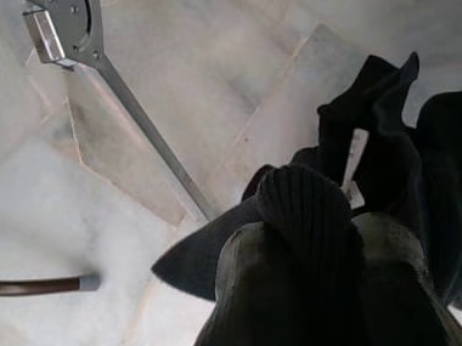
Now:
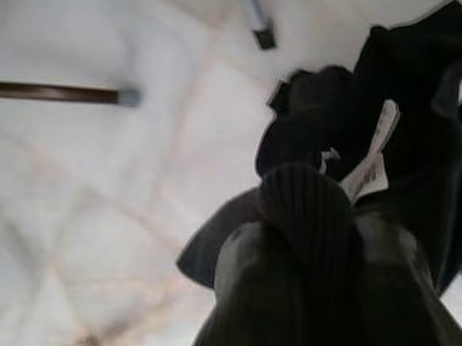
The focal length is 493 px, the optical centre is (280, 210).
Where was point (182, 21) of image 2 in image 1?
[141, 217]
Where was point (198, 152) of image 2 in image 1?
[155, 334]
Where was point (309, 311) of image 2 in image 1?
on the gripper
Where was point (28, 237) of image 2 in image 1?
out of view
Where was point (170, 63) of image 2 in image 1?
[129, 253]
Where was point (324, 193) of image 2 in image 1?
on the gripper
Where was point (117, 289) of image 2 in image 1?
out of view
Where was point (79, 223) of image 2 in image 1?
out of view
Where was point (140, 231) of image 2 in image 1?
out of view
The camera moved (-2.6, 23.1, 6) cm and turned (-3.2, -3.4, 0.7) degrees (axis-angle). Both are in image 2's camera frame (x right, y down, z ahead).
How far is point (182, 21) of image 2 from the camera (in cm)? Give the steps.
Same point in image 1: (141, 217)
Lens distortion: small
With the camera's turn undone = (141, 217) rotated by (3.2, 3.4, -0.7) degrees = (172, 191)
Disparity in y = 191 - 21 = 170 px
Pixels from centre = 191 - 210 = -19 px
Depth = (focal length · move down - pixels from centre · move ahead) / disparity = (493 · 23.1 - (-19) · 6) / 170 = (11388.3 - (-114)) / 170 = 11502.3 / 170 = 67.7 cm
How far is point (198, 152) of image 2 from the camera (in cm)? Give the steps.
Same point in image 1: (155, 334)
Lens distortion: small
With the camera's turn undone = (155, 334) rotated by (3.2, 3.4, -0.7) degrees = (188, 305)
Disparity in y = 305 - 152 = 153 px
Pixels from centre = 305 - 210 = 95 px
Depth = (focal length · move down - pixels from centre · move ahead) / disparity = (493 · 23.1 - 95 · 6) / 153 = (11388.3 - 570) / 153 = 10818.3 / 153 = 70.7 cm
